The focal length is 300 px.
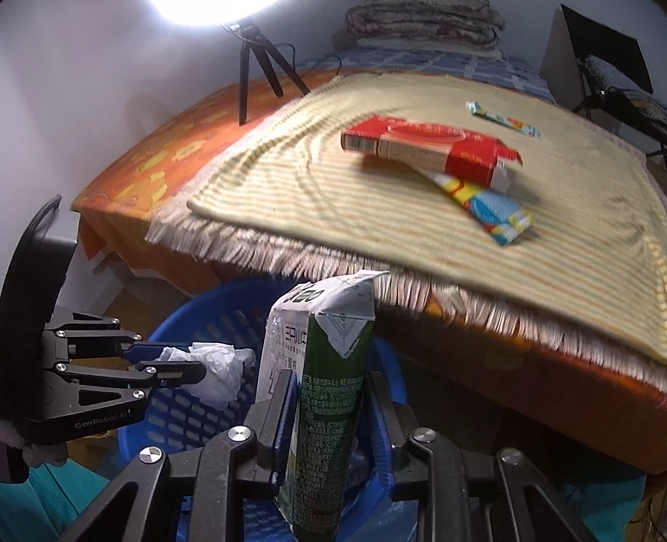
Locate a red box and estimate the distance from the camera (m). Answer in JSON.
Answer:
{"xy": [430, 149], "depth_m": 0.220}

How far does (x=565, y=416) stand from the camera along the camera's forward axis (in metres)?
0.164

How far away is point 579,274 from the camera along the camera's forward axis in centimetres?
16.4

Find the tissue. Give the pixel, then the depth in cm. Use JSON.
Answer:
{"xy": [216, 370], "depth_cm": 20.2}

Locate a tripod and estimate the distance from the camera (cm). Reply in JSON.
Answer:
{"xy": [244, 78], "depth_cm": 41.3}

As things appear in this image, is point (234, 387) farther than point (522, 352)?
Yes

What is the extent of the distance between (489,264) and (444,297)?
42 millimetres

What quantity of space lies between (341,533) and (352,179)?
0.275 m

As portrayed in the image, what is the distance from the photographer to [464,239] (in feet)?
0.645

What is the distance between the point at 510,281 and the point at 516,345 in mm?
43

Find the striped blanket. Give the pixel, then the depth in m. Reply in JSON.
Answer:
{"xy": [372, 197], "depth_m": 0.239}

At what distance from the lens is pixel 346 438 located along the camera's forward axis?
98 millimetres

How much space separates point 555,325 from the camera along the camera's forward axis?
148 mm

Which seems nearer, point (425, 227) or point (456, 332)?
point (456, 332)

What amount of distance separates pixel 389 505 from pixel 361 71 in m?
0.885

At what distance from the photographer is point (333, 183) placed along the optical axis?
26.2 centimetres

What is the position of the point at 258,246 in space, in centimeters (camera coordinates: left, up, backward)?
(5.9, 1.9, -22.8)

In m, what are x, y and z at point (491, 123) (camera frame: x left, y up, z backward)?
(-0.209, 0.201, -0.319)

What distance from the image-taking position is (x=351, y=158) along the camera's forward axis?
11.14 inches

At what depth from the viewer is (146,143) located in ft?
1.980

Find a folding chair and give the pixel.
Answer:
[620,103]

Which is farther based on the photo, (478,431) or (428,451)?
(478,431)
